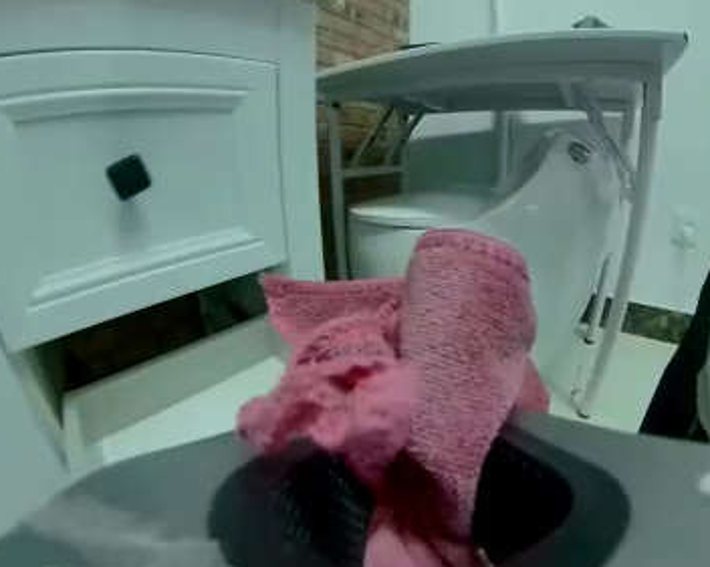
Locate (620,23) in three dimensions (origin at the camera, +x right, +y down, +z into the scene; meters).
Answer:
(0.817, -0.809, 0.525)

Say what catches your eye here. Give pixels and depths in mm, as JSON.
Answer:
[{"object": "cloth", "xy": [424, 354], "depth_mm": 75}]

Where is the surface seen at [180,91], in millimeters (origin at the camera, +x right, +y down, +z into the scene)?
(-165, -167, 230)

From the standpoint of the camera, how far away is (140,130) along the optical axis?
222 mm

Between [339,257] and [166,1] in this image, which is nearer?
[166,1]

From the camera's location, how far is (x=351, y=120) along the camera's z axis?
3.180 ft

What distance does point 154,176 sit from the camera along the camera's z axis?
245 mm

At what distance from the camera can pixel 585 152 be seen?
17.57 inches

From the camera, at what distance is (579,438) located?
0.205 ft

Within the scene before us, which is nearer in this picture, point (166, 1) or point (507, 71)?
point (166, 1)

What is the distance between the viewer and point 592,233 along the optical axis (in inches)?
18.31

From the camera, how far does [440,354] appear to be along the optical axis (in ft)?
0.24

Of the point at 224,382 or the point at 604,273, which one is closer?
the point at 224,382

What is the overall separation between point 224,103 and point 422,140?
103.4cm

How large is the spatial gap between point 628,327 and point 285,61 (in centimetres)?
117.5

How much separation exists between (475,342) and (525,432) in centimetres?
3.0

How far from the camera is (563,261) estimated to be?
497 millimetres

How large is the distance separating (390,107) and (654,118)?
0.65 meters
